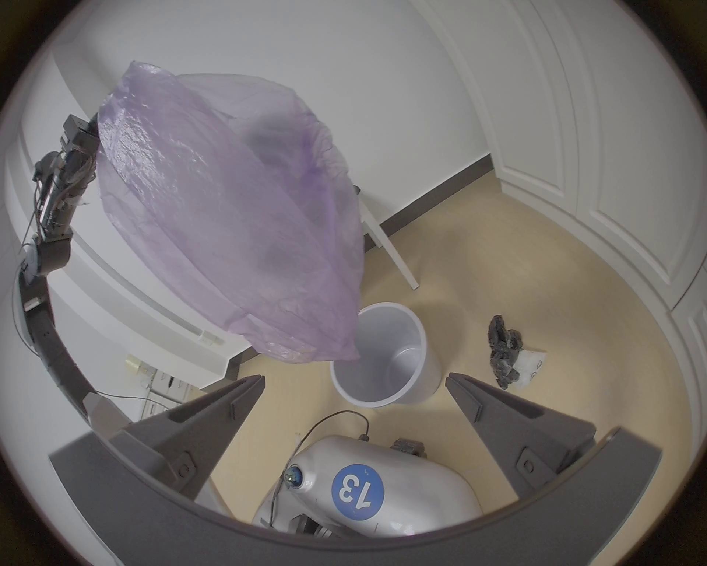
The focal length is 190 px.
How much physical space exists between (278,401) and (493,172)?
5.206 feet

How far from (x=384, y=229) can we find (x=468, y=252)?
0.452 meters

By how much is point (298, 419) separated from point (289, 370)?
10.14 inches

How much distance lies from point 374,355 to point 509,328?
1.292 ft

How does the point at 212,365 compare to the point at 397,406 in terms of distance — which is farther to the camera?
the point at 212,365

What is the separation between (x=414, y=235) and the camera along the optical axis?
887 mm

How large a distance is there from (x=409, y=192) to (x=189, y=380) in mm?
1889

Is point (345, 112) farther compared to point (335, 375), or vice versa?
point (345, 112)

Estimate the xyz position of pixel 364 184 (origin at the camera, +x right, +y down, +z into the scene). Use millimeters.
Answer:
(52, -454, 816)

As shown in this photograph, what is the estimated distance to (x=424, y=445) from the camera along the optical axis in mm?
380

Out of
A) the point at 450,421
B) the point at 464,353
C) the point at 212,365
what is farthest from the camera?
the point at 212,365

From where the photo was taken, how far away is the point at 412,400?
39.6cm

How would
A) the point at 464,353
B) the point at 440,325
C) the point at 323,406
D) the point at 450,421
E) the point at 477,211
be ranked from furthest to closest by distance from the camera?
the point at 477,211 > the point at 323,406 > the point at 440,325 > the point at 464,353 > the point at 450,421

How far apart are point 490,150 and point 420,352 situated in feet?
2.661

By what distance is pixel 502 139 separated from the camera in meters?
0.457

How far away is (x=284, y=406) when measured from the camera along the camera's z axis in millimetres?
735

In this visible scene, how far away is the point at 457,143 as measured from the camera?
71.2 cm

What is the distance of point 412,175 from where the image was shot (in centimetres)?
80.7

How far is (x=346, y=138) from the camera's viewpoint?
673mm

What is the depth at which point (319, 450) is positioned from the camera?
299 millimetres

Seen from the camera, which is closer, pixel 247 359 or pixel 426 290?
pixel 426 290

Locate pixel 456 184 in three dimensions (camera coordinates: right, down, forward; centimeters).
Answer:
(53.6, -51.7, 84.7)

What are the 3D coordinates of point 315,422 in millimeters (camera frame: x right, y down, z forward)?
(-140, 515, 603)
